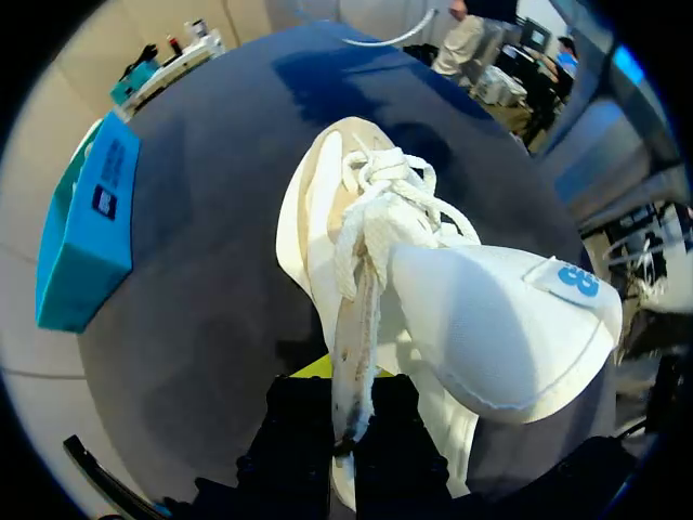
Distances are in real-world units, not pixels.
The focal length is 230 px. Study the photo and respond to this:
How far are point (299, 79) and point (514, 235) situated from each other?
43.4 cm

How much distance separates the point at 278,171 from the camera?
25.8 cm

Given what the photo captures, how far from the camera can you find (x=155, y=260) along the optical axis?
24.1cm

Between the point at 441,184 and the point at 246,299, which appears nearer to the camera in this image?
the point at 246,299

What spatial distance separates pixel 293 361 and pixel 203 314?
4.65 inches

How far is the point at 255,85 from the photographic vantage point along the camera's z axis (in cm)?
32.4

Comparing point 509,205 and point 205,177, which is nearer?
point 509,205

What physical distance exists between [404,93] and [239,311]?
15.64 inches

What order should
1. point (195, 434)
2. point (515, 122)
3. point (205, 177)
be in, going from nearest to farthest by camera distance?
point (195, 434)
point (205, 177)
point (515, 122)

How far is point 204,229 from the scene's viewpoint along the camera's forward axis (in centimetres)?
24.5

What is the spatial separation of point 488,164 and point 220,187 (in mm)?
366

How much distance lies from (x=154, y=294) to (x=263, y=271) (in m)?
0.176

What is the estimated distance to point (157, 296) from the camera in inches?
8.97

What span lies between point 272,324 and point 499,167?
1.155ft

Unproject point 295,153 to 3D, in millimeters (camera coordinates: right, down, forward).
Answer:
(-63, -143, 264)

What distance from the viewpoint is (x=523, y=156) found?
0.252 meters

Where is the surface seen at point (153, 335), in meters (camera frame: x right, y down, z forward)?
(-0.255, 0.093, 0.215)

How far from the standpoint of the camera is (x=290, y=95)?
0.301 m

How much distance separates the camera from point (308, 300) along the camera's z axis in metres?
0.218

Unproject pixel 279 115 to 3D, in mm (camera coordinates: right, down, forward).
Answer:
(-99, -231, 288)

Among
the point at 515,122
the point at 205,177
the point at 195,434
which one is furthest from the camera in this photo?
the point at 515,122

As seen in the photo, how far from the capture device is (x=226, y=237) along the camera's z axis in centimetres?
24.0
